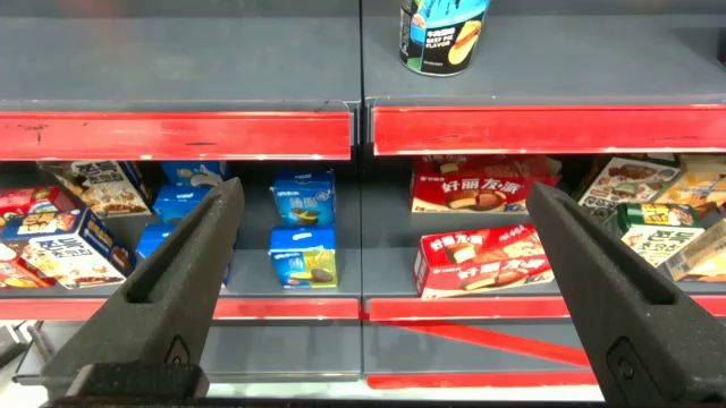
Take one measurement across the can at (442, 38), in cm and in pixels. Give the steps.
True span ~ 6.8 cm
Opposite edges: (401, 38), (478, 38)
Span in pixels = 478 - 401 = 77 px
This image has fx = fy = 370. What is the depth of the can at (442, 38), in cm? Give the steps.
Distance = focal length * true span / span in pixels = 370 * 6.8 / 77 = 32.7 cm
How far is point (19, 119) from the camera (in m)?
0.31
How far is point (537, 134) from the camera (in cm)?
33.6
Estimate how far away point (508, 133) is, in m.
0.34
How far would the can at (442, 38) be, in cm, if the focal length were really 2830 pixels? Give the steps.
Distance = focal length * true span / span in pixels = 2830 * 6.8 / 77 = 249.9 cm
